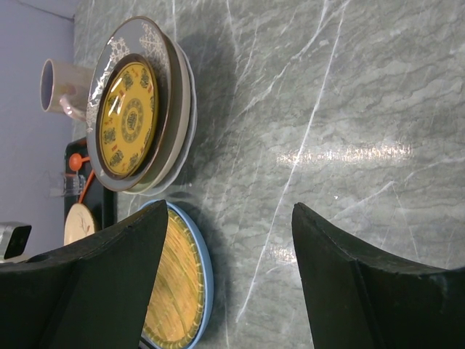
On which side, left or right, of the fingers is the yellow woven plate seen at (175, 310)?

Left, as far as I can tell.

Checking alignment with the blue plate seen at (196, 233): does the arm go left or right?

The answer is left.

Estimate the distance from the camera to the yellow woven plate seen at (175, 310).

35.7 cm or so.

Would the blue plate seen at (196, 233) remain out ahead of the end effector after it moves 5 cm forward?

Yes

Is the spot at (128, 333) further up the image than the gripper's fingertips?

No.

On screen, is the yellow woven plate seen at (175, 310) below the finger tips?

Yes.

